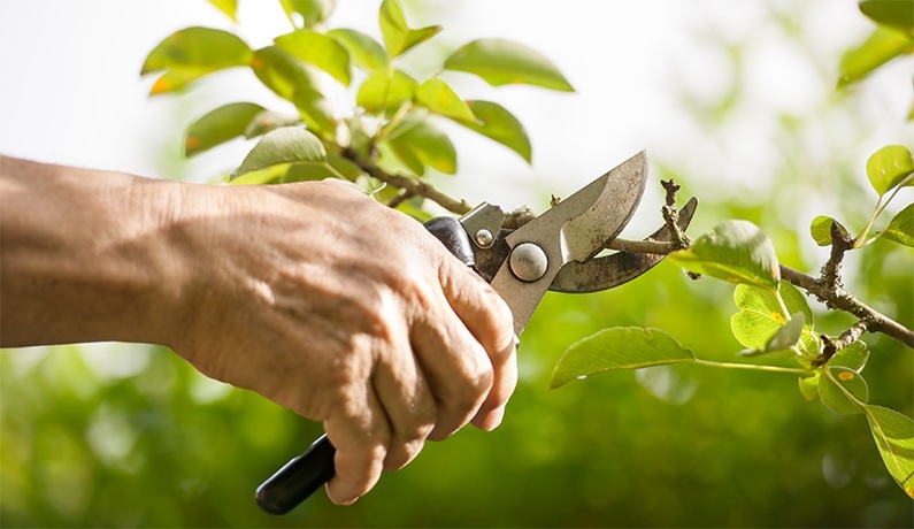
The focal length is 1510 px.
The depth at the shear handle grip at [322, 450] is fifty-nine centimetres.
Measured end to end, the pruning shears are approximately twenty-one centimetres.
The vector from the shear handle grip at [322, 450] to the green leaf at [619, 353] has a length of twelve centimetres.
